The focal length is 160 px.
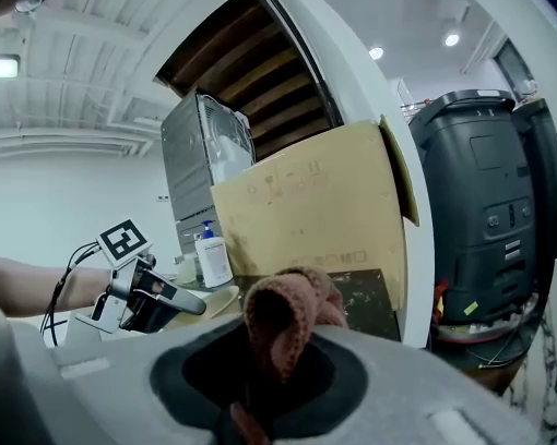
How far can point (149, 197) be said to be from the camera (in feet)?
6.967

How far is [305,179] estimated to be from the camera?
0.402 metres

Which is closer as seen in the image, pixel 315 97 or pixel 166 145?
pixel 166 145

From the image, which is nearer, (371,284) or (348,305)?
(348,305)

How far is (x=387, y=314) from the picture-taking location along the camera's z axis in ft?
0.620

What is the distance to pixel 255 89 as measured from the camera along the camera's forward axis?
4.913ft

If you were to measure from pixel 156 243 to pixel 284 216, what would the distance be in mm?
2528

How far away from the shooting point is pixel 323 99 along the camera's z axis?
5.005ft

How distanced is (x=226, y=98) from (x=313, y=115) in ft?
3.254

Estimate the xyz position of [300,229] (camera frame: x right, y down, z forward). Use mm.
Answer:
(59, 18, 434)

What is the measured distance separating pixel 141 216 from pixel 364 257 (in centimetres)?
274.3

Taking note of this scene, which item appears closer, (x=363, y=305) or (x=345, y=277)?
(x=363, y=305)

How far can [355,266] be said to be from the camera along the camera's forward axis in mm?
396

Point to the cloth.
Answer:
[285, 304]

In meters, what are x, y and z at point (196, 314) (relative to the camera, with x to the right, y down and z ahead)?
(-0.123, 0.140, 0.209)

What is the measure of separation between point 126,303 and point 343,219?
1.448 feet

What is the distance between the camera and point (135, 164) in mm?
1975

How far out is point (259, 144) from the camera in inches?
85.38
